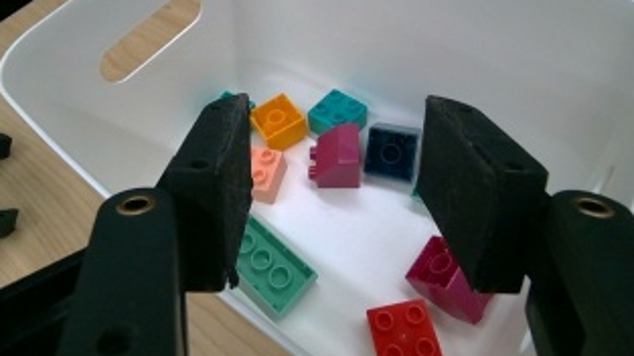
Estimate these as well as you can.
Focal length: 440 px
The dark blue brick @ (391, 152) is the target; the vertical direction the red brick @ (404, 330) needs to travel in the image is up.
For the dark blue brick @ (391, 152) to get to the pink brick @ (266, 170), it must be dragged across the image to the left.
If the orange brick @ (278, 120) were picked up and set down at the red brick @ (404, 330), it would have traveled across the image to the right.
Moving the dark blue brick @ (391, 152) over to the green toy block @ (274, 263) requires a horizontal shift in the frame to the left.
The translation of the dark blue brick @ (391, 152) that puts it where the teal brick @ (337, 110) is, in camera coordinates, is 3cm to the left, 3cm up and 2cm forward.
Shifting the magenta brick @ (337, 154) onto where the red brick @ (404, 330) is means going, along the camera's axes, 3cm to the right, 8cm down and 6cm back.
